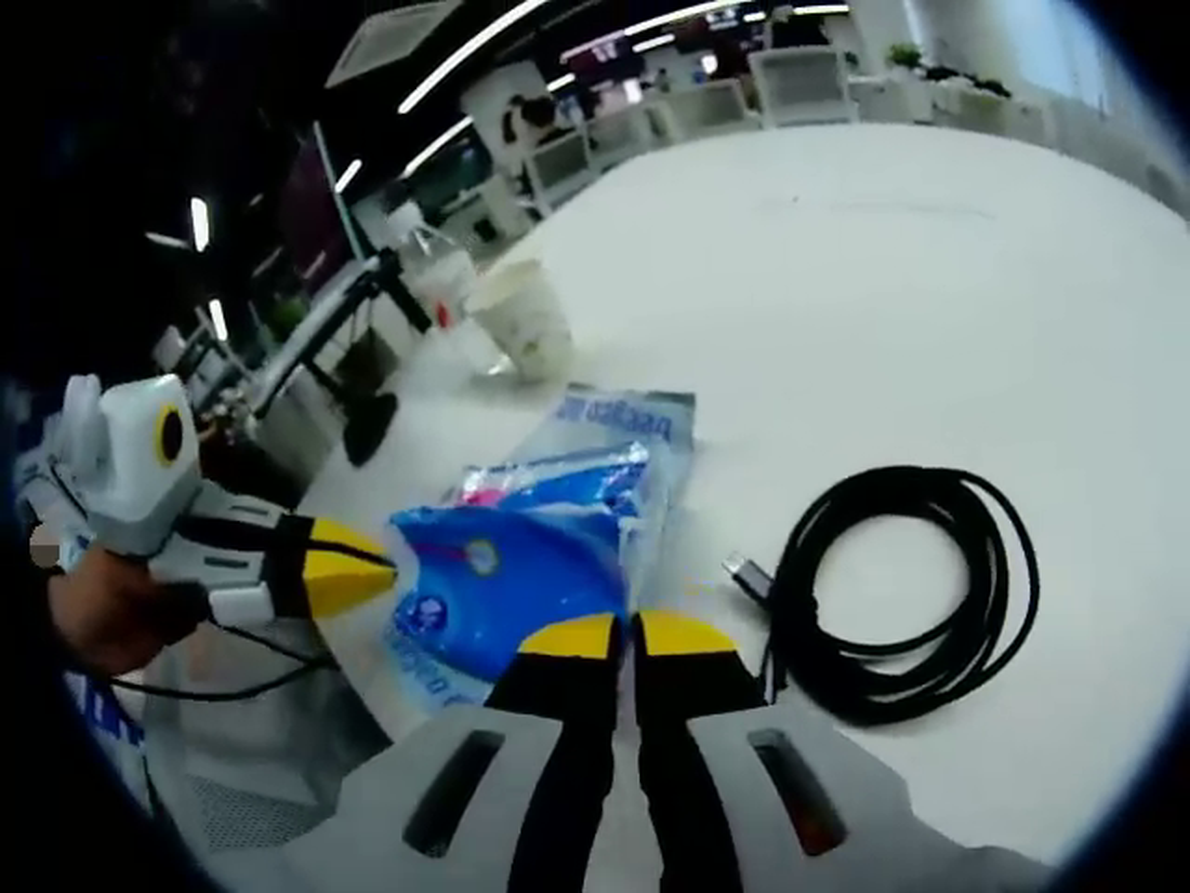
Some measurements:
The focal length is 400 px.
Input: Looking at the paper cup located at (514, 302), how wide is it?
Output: 5.5 centimetres or so.
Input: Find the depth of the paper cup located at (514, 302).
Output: Estimated at 25.5 centimetres.
